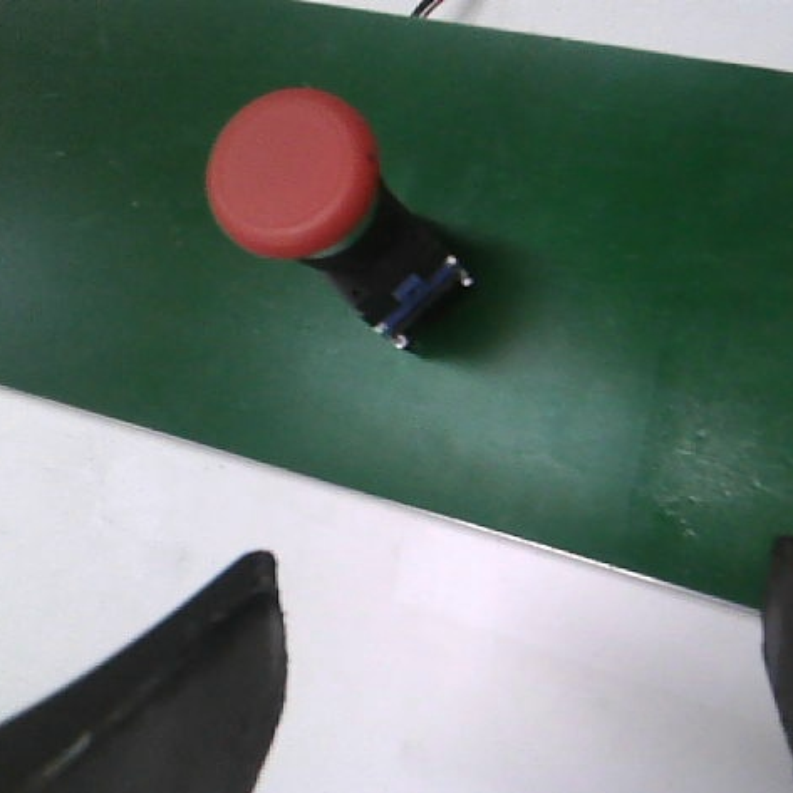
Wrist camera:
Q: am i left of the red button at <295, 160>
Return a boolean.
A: false
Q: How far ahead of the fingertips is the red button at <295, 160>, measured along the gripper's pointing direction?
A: Roughly 71 mm.
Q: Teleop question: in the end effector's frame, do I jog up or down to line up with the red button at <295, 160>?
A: Up.
